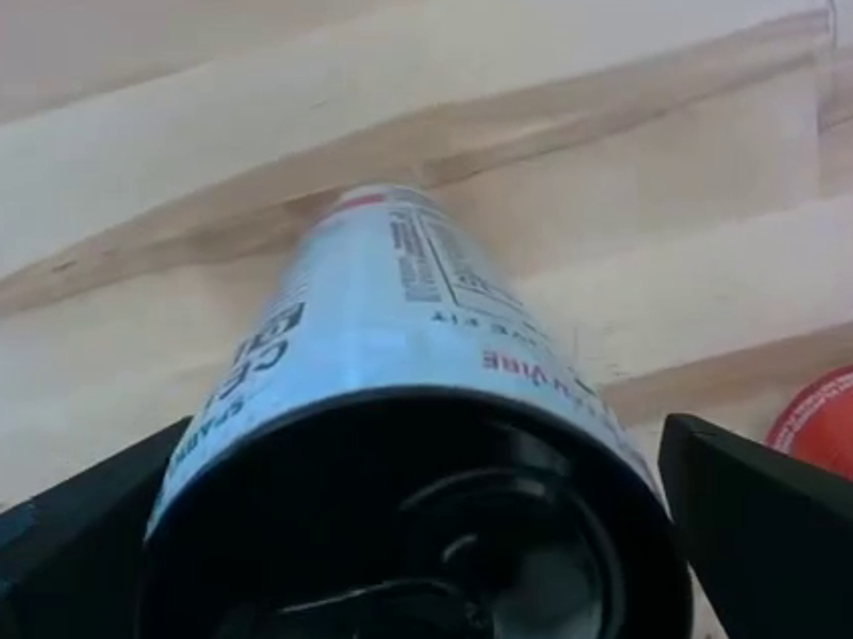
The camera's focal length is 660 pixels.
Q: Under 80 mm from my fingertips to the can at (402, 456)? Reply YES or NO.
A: YES
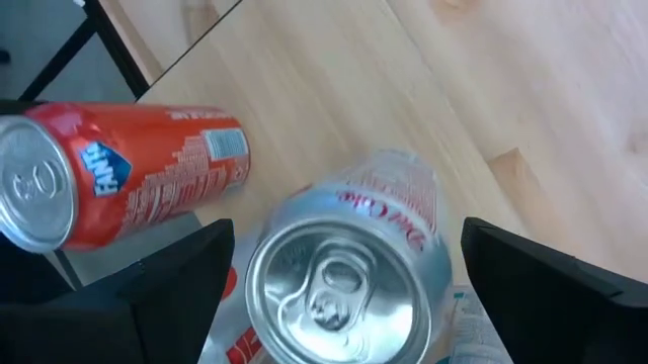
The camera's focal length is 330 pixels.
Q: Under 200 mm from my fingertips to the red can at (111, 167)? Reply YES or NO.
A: YES
